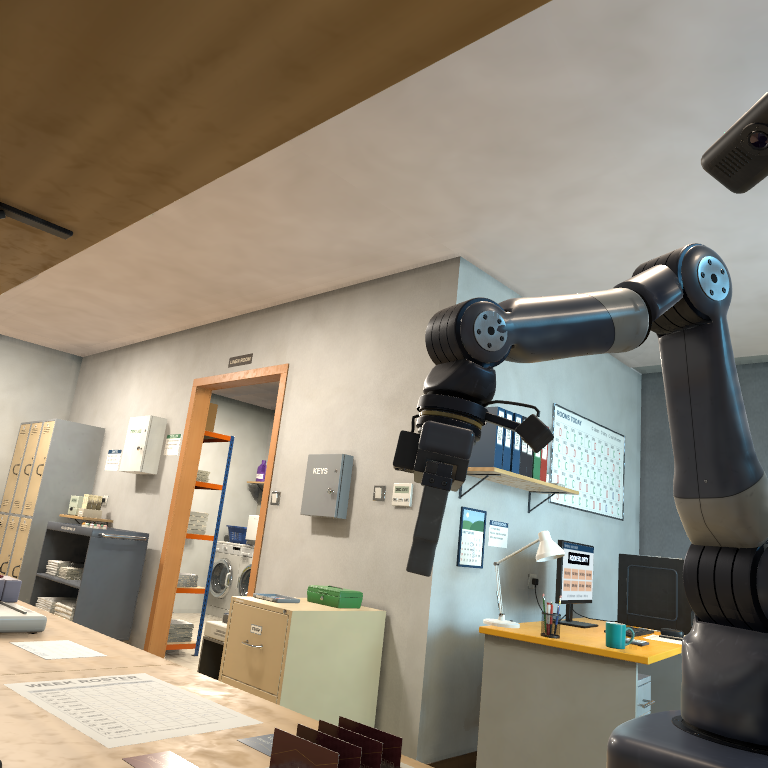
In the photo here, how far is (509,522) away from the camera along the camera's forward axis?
370.3 centimetres

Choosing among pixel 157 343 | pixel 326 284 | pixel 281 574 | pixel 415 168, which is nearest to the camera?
pixel 415 168

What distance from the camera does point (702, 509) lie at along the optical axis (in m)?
0.76

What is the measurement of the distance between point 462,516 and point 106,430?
406.8 cm

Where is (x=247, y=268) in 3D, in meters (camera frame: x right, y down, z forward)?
(-0.861, -0.728, 4.067)

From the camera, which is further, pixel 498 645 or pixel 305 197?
pixel 305 197

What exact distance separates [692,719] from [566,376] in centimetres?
376.8

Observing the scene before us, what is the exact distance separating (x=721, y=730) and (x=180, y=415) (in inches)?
194.29

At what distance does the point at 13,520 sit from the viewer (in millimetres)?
5835

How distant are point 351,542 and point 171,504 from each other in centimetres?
198.1

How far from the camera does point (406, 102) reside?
238.1 cm

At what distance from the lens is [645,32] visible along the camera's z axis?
1.95 meters

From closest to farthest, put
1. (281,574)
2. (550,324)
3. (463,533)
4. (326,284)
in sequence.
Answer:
(550,324), (463,533), (281,574), (326,284)

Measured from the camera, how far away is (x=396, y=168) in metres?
2.81

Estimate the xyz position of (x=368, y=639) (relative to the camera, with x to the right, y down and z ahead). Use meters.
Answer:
(-0.076, 1.256, 3.172)

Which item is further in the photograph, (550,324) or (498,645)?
(498,645)

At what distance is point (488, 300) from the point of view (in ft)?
2.08

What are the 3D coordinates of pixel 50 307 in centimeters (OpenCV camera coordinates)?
(-275.1, -63.1, 532.2)

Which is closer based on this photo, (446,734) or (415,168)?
(415,168)

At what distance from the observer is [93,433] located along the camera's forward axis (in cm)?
597.9

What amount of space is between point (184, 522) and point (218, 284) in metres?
1.87

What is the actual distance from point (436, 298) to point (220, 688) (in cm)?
284.3

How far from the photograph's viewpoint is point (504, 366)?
12.482 feet
